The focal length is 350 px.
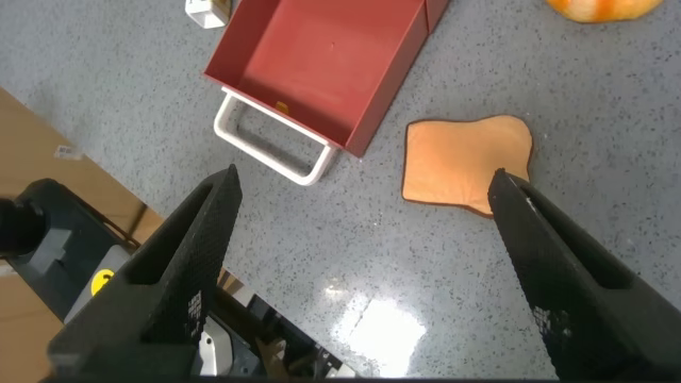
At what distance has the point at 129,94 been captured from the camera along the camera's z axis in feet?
1.667

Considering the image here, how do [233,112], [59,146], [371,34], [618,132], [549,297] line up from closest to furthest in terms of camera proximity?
[549,297]
[618,132]
[371,34]
[233,112]
[59,146]

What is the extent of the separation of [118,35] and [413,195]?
20.31 inches

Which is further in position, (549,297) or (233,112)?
(233,112)

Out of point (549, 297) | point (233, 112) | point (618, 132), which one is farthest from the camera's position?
point (233, 112)

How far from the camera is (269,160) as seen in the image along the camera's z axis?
0.379 meters

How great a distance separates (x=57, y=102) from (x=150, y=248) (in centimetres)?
64.7

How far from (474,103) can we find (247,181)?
27.4 cm

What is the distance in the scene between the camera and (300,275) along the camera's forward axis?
39.4 centimetres

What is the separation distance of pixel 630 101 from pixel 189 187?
0.490 m

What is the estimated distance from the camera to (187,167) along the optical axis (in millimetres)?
460

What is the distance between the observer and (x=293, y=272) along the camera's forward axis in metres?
0.397

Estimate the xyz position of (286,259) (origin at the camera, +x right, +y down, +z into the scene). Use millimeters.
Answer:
(-60, 74, 401)

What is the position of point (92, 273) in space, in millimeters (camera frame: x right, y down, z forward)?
(-374, 120, 520)

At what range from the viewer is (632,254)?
29.9 centimetres

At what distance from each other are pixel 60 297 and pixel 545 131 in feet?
2.271

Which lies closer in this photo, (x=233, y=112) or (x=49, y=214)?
(x=233, y=112)

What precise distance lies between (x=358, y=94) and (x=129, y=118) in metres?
0.348

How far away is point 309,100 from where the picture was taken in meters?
0.410

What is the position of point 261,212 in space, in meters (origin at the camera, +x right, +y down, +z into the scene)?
(-0.093, 0.020, 0.419)

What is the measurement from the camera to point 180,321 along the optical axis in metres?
0.077

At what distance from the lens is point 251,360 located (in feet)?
1.483

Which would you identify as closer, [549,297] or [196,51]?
[549,297]
